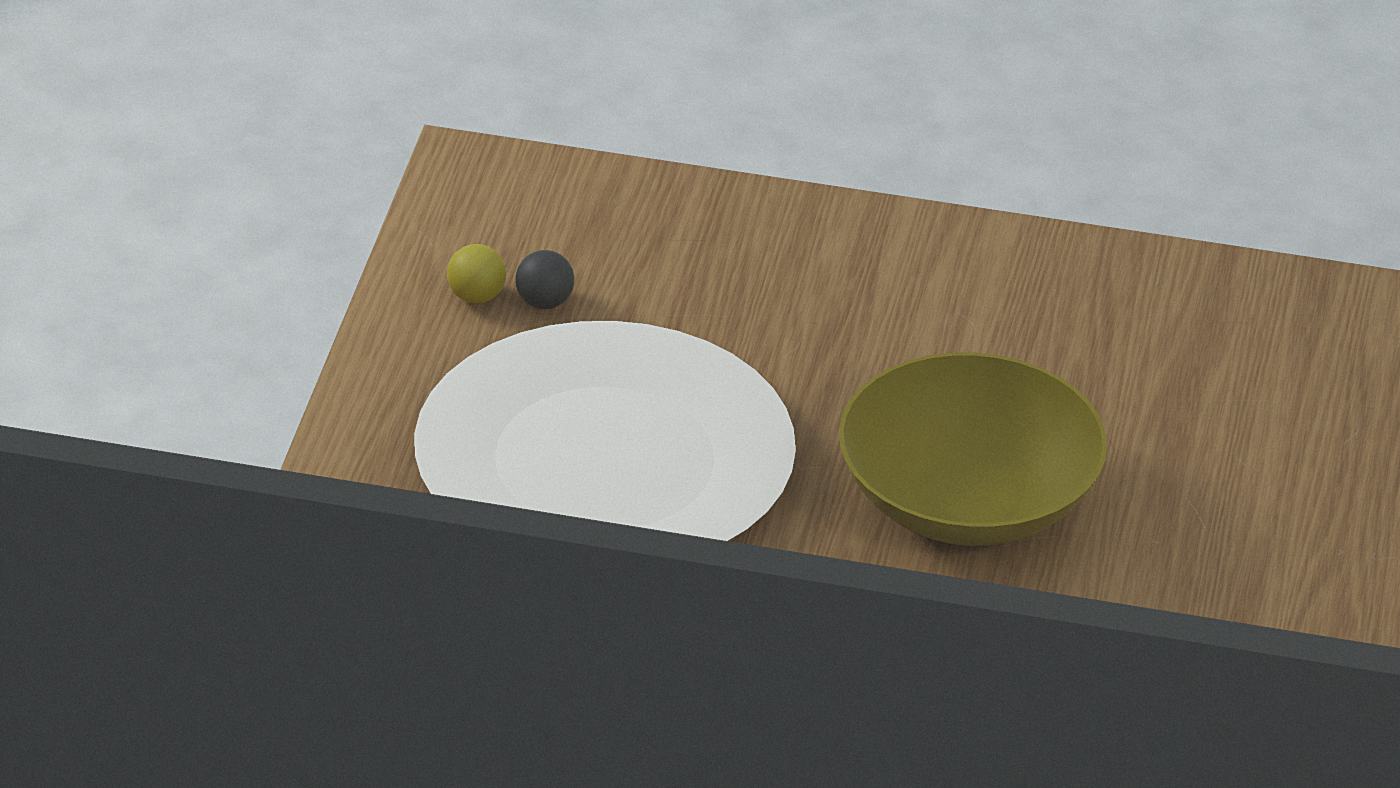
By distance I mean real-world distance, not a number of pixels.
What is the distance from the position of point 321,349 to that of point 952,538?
1269mm

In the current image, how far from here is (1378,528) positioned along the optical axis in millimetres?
3539

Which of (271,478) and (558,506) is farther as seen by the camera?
(558,506)

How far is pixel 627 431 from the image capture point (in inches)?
141.27

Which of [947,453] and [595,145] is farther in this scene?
[595,145]

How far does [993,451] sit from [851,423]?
0.343ft

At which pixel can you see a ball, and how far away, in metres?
(476,273), 3.665 metres

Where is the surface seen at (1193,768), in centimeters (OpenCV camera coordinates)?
(25.5, 19.3, 283.2)

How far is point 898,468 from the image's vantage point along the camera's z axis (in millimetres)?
3561

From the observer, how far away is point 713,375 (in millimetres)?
3620

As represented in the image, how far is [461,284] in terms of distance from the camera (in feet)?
12.038

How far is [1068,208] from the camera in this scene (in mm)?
4813

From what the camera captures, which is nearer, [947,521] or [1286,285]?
[947,521]

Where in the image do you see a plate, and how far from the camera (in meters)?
[610,429], 3.589 meters

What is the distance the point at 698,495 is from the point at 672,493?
0.017 meters

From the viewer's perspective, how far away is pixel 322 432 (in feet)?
11.765

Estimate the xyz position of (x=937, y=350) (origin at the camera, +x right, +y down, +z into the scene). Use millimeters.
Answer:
(159, -29, 3666)

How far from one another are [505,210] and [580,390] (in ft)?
0.668

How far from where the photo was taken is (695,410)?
3604 mm
